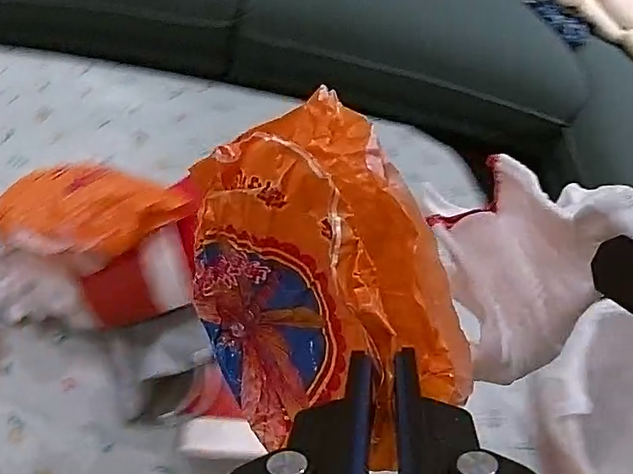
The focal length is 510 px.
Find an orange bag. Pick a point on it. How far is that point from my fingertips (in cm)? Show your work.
Where the fingertips would meet: pixel (381, 365), depth: about 13.1 cm
Orange bag: pixel (318, 264), depth: about 12.9 cm
Ahead = object depth - fingertip depth = 12.9 - 13.1 = -0.2 cm
Right of the fingertips: about -1.6 cm
Down from the fingertips: about -2.7 cm
Straight-line distance = sqrt(ahead^2 + right^2 + down^2) = sqrt((-0.2)^2 + (-1.6)^2 + (-2.7)^2) = 3.1 cm
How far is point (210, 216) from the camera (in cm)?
14.3
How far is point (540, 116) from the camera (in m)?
0.986
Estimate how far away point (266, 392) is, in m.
0.140
